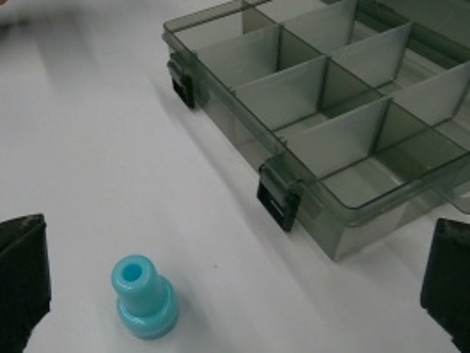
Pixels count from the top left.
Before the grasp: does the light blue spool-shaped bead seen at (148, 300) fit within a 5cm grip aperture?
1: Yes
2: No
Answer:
1
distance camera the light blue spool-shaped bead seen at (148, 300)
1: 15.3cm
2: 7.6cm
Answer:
1
